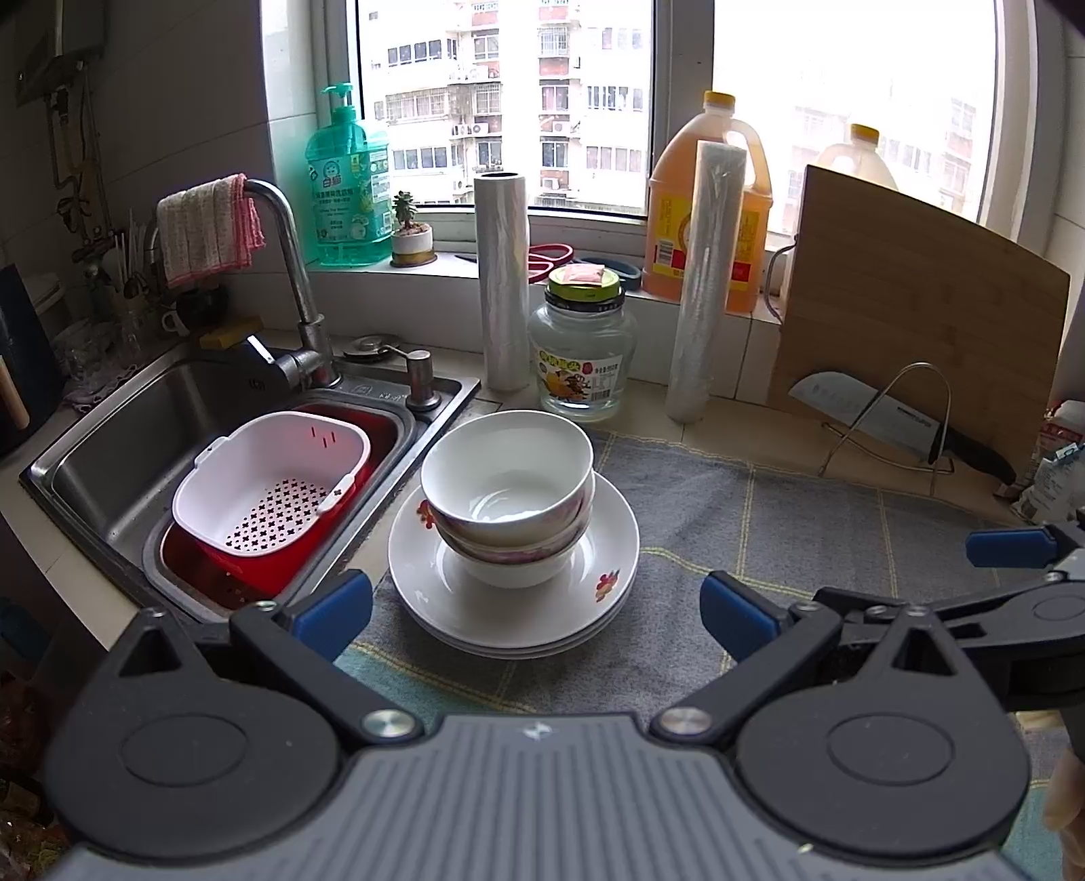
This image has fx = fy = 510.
Looking at the picture, what's the actual width of the bowls?
Answer: approximately 4.1 inches
How much distance separates the camera from the bowls?
Answer: approximately 14.1 inches
What is the distance between the bowls at (509, 475) and the plates at (611, 583), measured point to point?
Answer: approximately 4.1 inches
What is the true 3D distance from the white strainer basket at (272, 488) to the sink at (123, 434)?
Answer: approximately 15.5 inches
Order the plates and the white strainer basket by distance to the camera: which is closest?
Answer: the plates
Work out how far the red basin is from the camera's viewpoint.
Answer: approximately 15.5 inches
